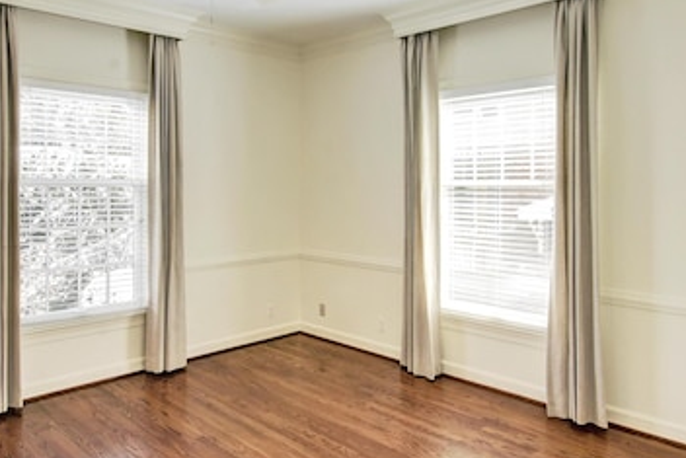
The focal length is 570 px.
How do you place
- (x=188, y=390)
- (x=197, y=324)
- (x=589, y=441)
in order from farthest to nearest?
(x=197, y=324) → (x=188, y=390) → (x=589, y=441)

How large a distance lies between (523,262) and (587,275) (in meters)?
0.53

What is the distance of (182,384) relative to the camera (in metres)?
4.20

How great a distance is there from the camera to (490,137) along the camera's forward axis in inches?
164

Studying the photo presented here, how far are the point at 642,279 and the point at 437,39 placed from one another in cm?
216

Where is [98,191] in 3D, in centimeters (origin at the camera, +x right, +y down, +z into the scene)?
(-182, -28, 407)

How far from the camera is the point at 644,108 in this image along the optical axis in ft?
11.3

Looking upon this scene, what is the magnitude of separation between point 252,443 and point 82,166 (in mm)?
2262

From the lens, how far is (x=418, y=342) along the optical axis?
445 centimetres

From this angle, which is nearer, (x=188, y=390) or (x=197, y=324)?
(x=188, y=390)

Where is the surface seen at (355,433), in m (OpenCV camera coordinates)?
(0.06, 1.20, 3.48)

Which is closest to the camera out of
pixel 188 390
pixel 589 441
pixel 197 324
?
pixel 589 441

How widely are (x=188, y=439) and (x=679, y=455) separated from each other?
2.71m

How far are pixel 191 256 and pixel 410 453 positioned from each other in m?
2.42

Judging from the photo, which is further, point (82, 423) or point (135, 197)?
point (135, 197)

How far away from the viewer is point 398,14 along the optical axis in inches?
171

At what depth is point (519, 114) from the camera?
4.01 m

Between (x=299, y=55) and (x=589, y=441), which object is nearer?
(x=589, y=441)

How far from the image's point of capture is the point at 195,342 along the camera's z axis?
4796 millimetres

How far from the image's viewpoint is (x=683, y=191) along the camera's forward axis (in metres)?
3.34

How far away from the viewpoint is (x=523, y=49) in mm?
3937

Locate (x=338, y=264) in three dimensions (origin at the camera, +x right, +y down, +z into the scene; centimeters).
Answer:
(-6, 31, 529)

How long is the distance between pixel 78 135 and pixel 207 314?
185cm
